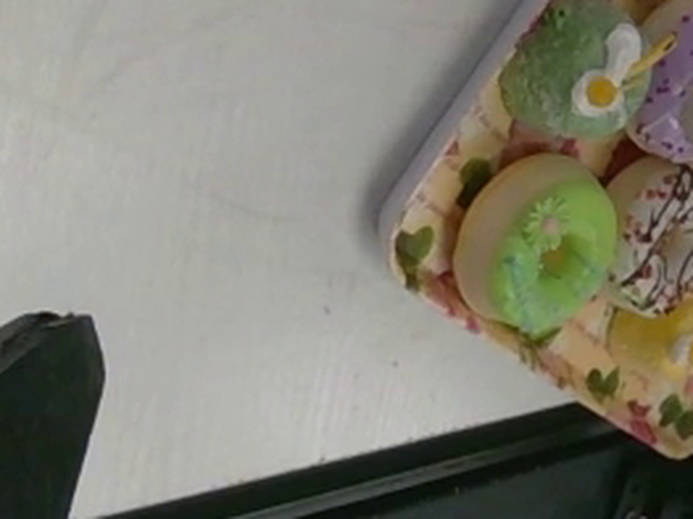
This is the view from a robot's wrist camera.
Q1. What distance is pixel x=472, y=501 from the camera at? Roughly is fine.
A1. 21 inches

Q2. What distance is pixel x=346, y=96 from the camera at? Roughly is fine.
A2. 15 inches

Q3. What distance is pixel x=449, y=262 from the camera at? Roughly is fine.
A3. 17 inches

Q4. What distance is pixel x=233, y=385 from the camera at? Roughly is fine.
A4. 16 inches

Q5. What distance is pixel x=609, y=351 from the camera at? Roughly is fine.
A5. 21 inches

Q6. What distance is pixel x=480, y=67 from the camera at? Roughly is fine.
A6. 16 inches

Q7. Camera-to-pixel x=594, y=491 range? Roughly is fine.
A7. 23 inches

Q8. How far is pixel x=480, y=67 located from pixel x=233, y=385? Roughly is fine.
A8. 6 inches

